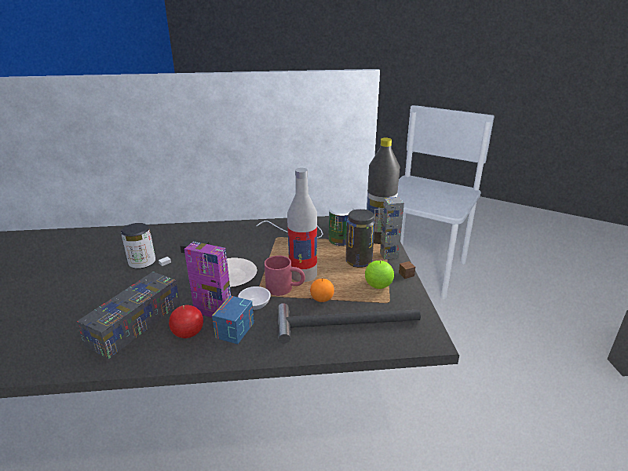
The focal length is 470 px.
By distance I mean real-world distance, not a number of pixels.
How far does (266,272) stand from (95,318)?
1.303 feet

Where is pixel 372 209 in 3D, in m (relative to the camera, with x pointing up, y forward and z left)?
(0.077, 1.371, -0.171)

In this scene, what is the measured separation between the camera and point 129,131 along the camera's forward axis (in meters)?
1.645

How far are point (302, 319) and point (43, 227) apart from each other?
1.256 meters

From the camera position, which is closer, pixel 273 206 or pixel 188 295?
pixel 188 295

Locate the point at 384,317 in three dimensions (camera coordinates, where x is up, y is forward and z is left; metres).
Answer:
(-0.190, 1.083, -0.163)

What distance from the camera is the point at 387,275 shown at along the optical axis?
1.176 metres

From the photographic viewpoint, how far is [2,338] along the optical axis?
1054 millimetres

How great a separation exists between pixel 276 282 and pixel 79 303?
1.620ft

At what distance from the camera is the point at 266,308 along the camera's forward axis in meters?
1.147

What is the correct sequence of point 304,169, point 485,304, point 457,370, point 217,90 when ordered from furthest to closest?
point 485,304
point 457,370
point 217,90
point 304,169

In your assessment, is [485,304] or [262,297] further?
[485,304]

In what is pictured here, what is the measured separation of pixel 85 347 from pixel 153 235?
504 mm

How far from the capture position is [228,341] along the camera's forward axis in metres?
1.041

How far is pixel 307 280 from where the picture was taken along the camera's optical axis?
1.241 m

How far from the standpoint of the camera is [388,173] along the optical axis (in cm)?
130.3

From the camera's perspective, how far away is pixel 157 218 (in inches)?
71.54
